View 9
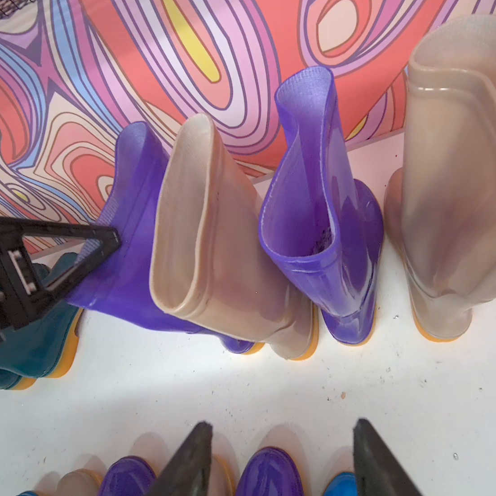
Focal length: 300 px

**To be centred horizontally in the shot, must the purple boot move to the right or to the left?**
right

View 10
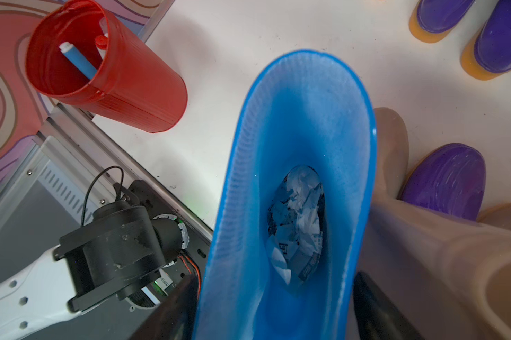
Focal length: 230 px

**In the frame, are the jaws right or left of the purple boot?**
left

